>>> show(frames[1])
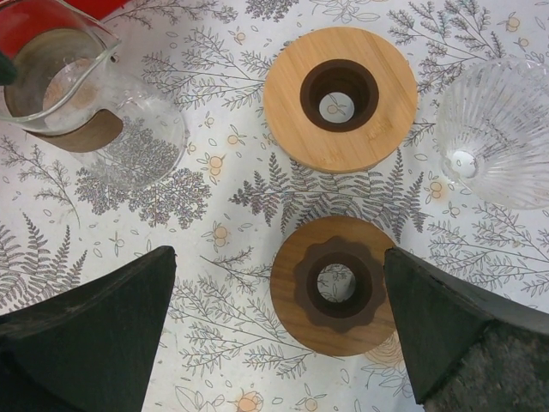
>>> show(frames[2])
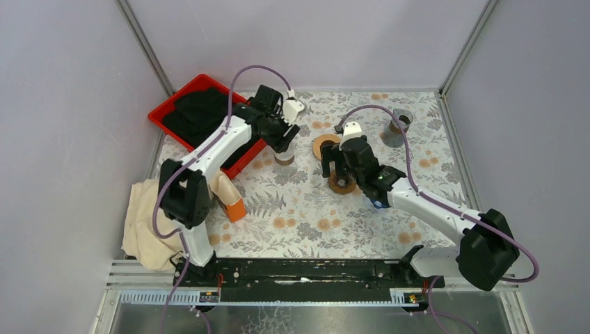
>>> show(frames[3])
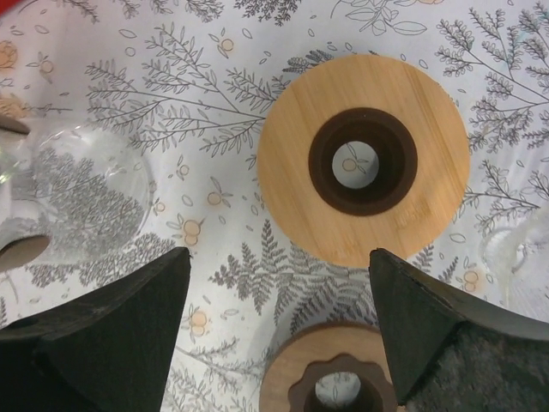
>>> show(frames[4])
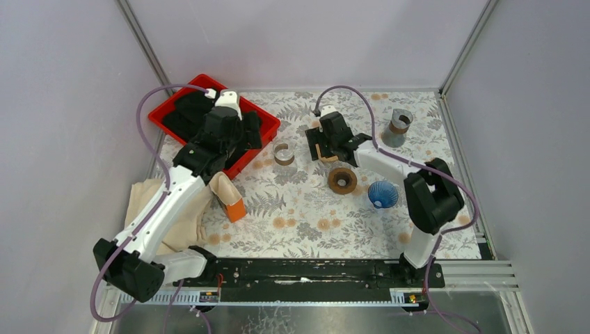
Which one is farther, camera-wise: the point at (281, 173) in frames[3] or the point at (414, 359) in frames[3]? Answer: the point at (281, 173) in frames[3]
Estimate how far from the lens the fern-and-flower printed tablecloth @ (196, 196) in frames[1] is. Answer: approximately 31.2cm
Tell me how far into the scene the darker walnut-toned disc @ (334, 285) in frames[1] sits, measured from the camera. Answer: approximately 29.0cm
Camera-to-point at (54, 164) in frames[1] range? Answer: approximately 32.9cm
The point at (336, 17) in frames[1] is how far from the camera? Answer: approximately 32.9cm
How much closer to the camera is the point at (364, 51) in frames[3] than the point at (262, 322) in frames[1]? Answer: 6.1cm
